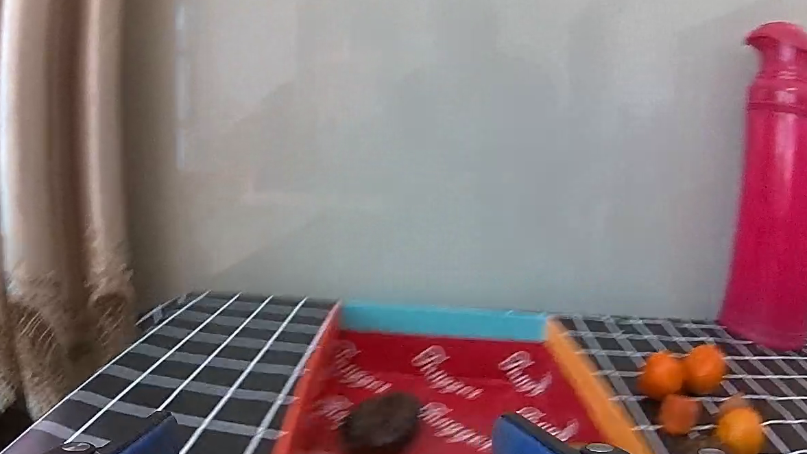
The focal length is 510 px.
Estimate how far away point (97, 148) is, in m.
0.539
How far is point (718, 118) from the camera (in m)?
0.487
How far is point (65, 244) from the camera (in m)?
0.560
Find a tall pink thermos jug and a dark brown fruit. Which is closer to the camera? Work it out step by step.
Tall pink thermos jug: at (774, 295), depth ≈ 43.3 cm
Dark brown fruit: at (381, 426), depth ≈ 29.5 cm
Comparison: 29.5 < 43.3
Closer to the camera: dark brown fruit
